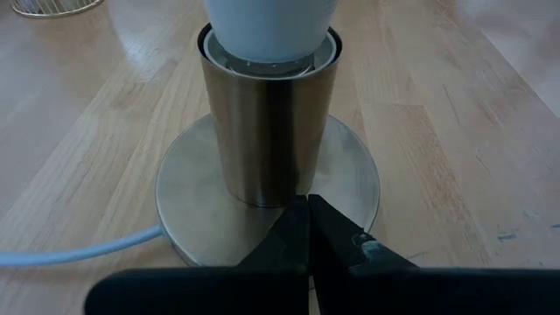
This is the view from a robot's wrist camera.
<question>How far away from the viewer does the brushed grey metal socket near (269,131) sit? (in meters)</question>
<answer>0.091 m</answer>
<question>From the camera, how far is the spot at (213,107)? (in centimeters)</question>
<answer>9.4 cm</answer>
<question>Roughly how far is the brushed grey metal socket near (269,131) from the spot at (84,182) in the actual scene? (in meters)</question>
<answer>0.114 m</answer>
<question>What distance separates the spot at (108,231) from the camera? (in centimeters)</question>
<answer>12.9 cm</answer>
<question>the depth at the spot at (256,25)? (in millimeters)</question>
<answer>69 mm</answer>
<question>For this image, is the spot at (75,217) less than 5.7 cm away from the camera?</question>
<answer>no</answer>
